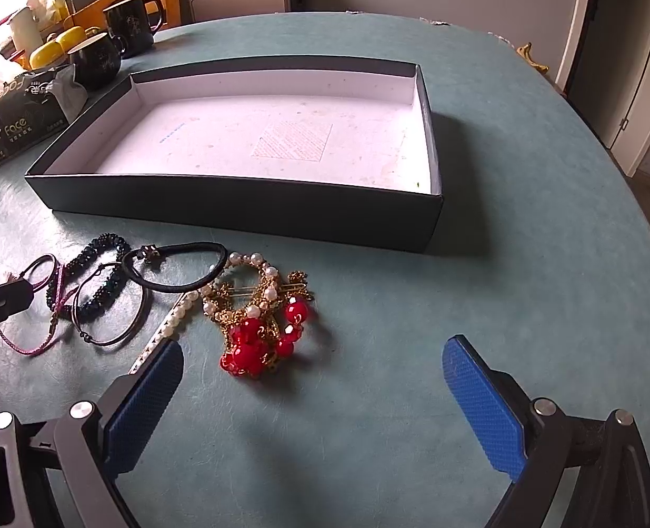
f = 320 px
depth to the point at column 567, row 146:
9.3 inches
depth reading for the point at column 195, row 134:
9.3 inches
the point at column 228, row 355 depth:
5.1 inches
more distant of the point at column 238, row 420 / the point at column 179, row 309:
The point at column 179, row 309
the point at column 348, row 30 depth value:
16.2 inches
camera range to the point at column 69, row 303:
5.9 inches
